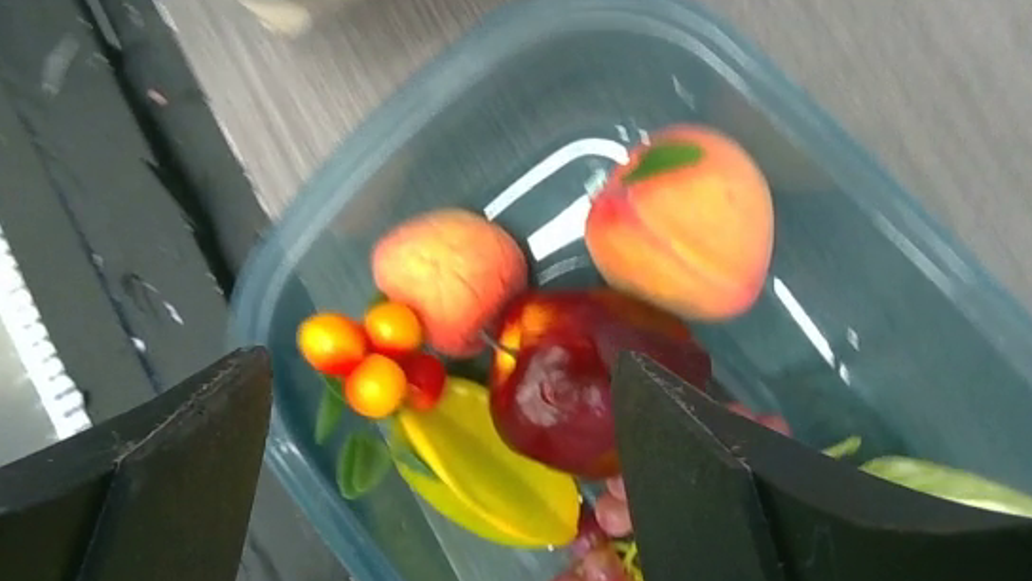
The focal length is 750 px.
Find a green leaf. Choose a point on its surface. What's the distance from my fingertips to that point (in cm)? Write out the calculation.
Where the fingertips would meet: pixel (436, 368), depth ≈ 14.9 cm
Green leaf: pixel (365, 458), depth ≈ 32.1 cm
Forward = object depth - fingertip depth = 32.1 - 14.9 = 17.2 cm
Right of the fingertips ≈ -3.4 cm
Down from the fingertips ≈ 6.0 cm
Total distance = √(forward² + right² + down²) = √(17.2² + (-3.4)² + 6.0²) = 18.5 cm
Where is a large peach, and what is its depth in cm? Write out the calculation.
Location: (678, 236)
Opposite edges: (651, 303), (725, 138)
Span in the image = √((725 - 651)² + (303 - 138)²) = 181 px
Real span ≈ 6.9 cm
Depth = focal length · real span / span in the image = 750 · 6.9 / 181 = 28.6 cm
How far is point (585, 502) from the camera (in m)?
0.339
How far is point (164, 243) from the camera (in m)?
0.404
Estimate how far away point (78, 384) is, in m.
0.414
